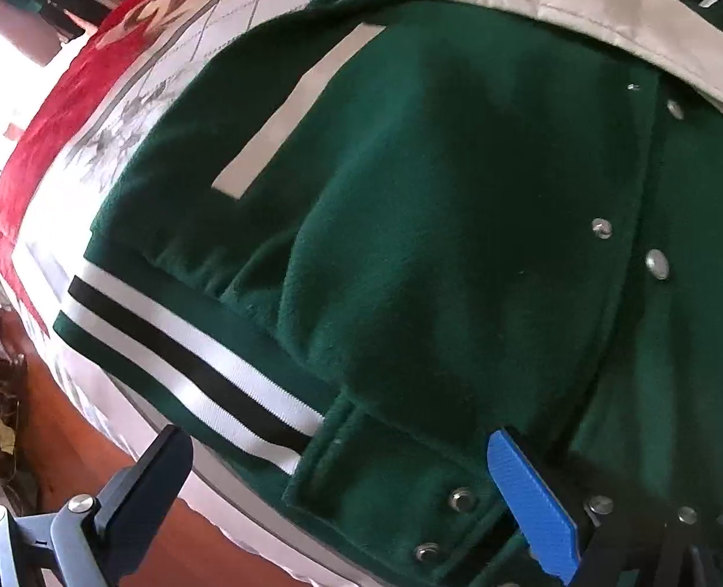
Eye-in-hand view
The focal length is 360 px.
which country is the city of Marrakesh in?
Marrakesh is in Morocco.
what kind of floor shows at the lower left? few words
Reddish-brown, wood-like floor
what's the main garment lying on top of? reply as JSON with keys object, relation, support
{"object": "green jacket", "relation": "on", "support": "red and white patterned fabric"}
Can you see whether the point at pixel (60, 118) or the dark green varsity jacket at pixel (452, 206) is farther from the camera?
The point at pixel (60, 118)
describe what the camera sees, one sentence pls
A green jacket with metal snaps and a black and white striped hem is spread out on patterned fabric, with two gripper fingers at the bottom of the view.
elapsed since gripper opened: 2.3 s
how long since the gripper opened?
2.3 s
